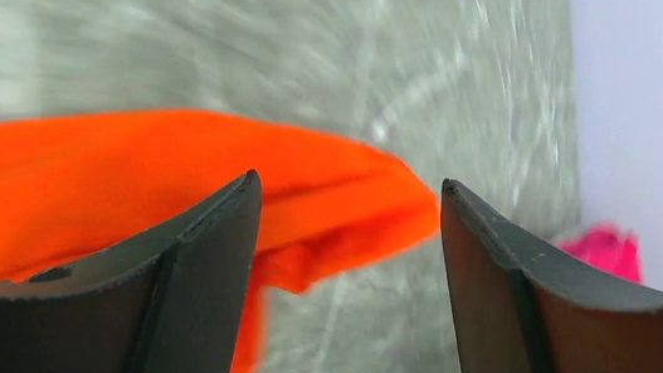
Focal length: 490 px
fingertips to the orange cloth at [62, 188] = 17.8 cm
